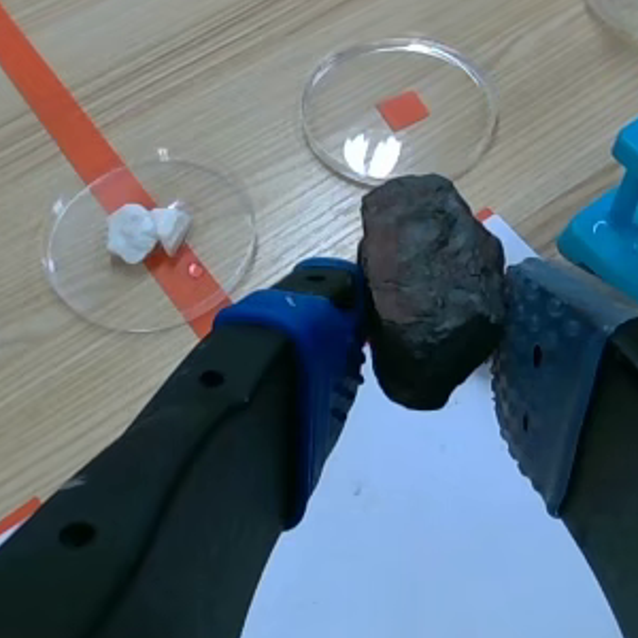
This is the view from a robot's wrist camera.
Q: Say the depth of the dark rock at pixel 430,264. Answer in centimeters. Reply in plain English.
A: Approximately 14.2 cm.
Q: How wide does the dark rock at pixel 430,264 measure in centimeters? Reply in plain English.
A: Around 2.3 cm across.
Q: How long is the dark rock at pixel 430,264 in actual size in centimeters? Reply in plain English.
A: It measures roughly 4.2 cm.
